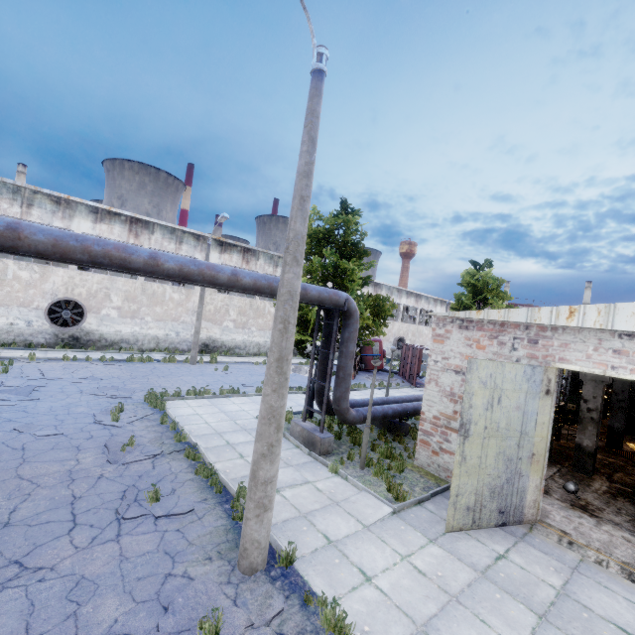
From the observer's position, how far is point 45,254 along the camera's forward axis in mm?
5832

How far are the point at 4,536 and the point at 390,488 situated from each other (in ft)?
26.0

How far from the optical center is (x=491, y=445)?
23.7 ft

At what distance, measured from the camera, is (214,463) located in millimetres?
8797

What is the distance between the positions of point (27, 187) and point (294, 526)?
2461 centimetres

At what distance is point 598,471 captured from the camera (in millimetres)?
11914

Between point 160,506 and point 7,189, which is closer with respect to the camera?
point 160,506

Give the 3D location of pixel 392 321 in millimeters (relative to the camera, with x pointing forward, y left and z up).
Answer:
(42844, -10108, -602)

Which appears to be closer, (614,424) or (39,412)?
(39,412)

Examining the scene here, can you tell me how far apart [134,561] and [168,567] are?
22.6 inches

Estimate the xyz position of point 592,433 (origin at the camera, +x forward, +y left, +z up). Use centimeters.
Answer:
(1132, -982, -412)

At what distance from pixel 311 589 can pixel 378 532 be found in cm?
220

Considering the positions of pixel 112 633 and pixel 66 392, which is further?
pixel 66 392

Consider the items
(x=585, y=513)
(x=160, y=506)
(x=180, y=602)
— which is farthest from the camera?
(x=585, y=513)

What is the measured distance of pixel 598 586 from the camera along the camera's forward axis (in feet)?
20.0

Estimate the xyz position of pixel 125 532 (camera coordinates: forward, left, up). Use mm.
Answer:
(5840, 3531, -3951)

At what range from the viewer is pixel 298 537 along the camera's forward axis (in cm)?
633

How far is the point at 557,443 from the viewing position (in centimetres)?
1492

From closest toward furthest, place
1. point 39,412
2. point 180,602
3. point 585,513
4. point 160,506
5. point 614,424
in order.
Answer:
1. point 180,602
2. point 160,506
3. point 585,513
4. point 39,412
5. point 614,424

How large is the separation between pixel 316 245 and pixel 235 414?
7732mm

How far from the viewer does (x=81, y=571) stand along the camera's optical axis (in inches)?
193

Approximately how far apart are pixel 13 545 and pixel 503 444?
31.4ft

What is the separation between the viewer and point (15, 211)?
19.4 metres
